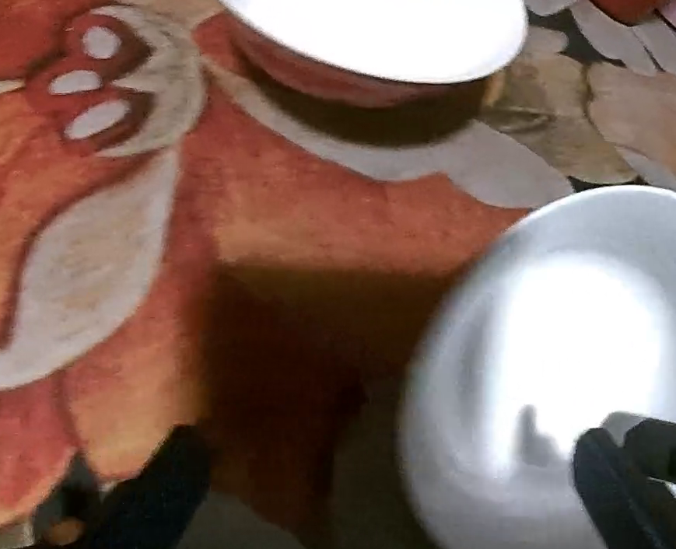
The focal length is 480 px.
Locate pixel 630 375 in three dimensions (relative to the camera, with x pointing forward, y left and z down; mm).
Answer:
(123, -88, 30)

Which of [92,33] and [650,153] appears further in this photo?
[650,153]

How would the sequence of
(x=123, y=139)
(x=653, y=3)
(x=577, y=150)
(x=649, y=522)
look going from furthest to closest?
(x=653, y=3) → (x=577, y=150) → (x=123, y=139) → (x=649, y=522)

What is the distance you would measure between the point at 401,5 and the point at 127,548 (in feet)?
0.615

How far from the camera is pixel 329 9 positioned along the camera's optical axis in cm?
16.0

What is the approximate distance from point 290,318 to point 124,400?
55mm

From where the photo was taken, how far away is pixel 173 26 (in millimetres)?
159

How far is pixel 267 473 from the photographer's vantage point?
0.127 meters

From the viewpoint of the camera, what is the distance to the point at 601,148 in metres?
0.199

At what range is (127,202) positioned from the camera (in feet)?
0.452

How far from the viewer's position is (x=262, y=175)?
151 mm

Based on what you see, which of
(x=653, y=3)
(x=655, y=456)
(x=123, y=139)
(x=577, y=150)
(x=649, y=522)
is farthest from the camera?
(x=653, y=3)

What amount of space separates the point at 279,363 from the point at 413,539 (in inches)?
2.69

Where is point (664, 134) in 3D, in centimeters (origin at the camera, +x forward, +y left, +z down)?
(22.1, -18.4, -8.4)

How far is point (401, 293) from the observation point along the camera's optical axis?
0.152 m

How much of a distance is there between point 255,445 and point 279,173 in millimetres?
85

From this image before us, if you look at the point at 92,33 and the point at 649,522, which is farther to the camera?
the point at 92,33

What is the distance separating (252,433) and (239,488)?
16 millimetres

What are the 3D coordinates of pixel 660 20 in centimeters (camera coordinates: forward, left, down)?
(27.1, -24.1, -20.4)

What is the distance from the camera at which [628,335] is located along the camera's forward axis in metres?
0.122

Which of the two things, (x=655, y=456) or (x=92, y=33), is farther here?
(x=92, y=33)

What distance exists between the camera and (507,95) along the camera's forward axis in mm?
191
